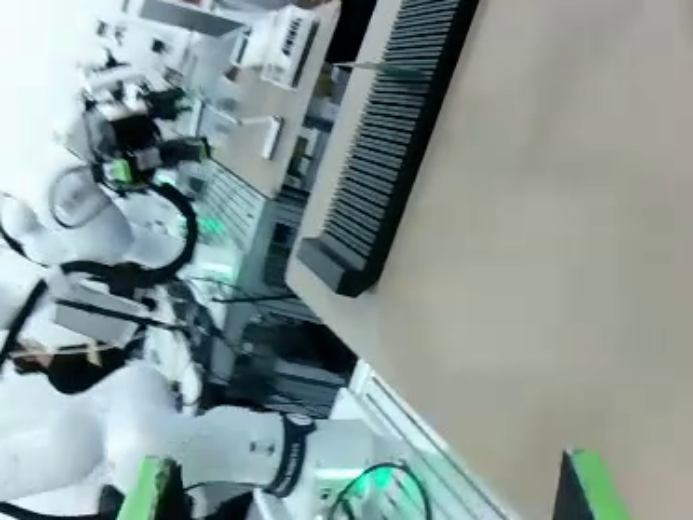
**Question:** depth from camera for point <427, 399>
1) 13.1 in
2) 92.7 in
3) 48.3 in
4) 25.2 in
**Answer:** 4

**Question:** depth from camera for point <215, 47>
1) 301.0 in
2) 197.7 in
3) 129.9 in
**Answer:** 3

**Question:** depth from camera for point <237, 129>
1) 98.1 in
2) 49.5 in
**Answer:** 1

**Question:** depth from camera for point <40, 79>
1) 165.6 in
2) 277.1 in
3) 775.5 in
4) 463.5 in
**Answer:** 1

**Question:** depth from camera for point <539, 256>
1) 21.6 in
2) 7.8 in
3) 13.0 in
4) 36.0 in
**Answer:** 1

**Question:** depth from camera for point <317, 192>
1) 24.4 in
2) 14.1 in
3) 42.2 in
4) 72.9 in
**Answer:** 3

